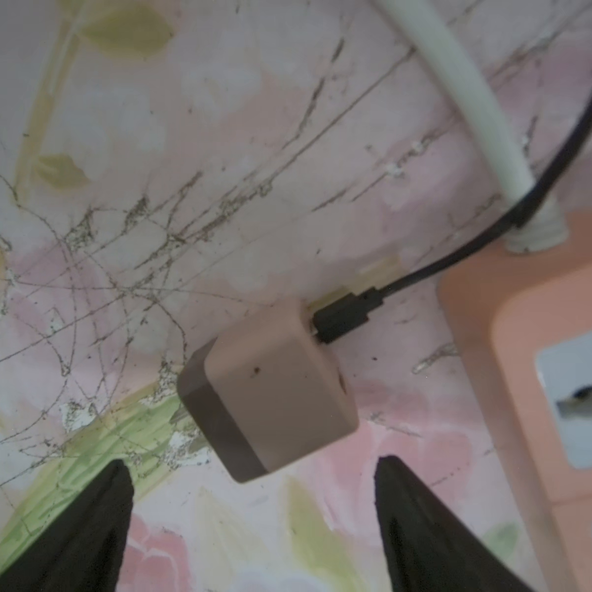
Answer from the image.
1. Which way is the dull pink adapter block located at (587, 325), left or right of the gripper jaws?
Right
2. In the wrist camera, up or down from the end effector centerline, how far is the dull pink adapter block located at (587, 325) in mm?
Up by 47 mm
